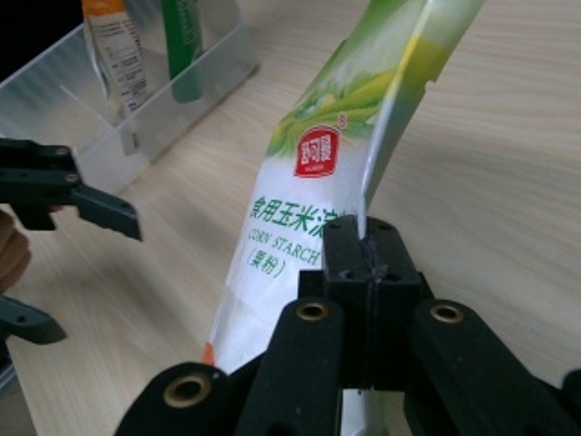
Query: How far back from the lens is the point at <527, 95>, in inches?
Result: 10.1 in.
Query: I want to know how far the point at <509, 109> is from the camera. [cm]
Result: 25.5 cm.
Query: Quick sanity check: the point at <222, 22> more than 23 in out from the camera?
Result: No.
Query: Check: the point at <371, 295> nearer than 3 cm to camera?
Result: No.
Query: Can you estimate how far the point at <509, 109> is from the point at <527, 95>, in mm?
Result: 17 mm.
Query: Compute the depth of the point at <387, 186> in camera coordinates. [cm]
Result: 25.9 cm.
